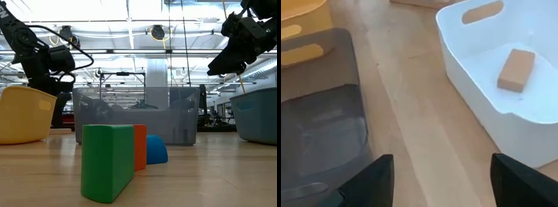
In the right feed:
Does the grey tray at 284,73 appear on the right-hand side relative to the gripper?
no
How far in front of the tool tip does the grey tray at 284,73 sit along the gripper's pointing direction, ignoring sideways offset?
24.1 cm
